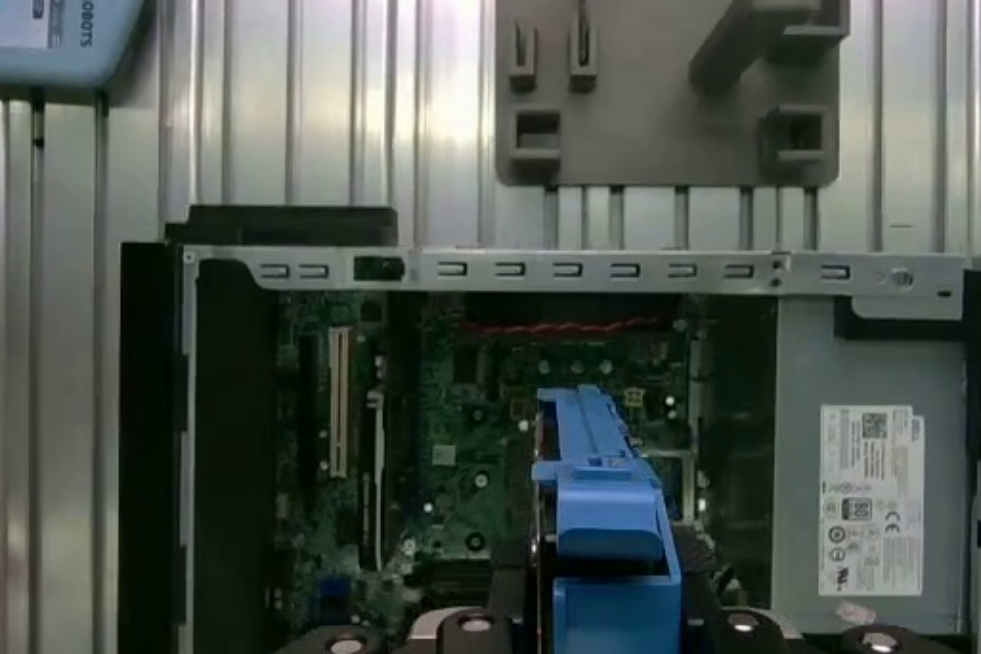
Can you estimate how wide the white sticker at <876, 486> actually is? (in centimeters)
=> It's about 4.2 cm across.
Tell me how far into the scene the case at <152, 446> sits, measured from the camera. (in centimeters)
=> Depth: 29.2 cm.
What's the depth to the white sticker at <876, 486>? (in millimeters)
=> 307 mm.
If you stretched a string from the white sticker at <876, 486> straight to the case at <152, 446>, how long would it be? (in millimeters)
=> About 288 mm.
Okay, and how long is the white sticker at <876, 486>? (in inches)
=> close to 3.0 in
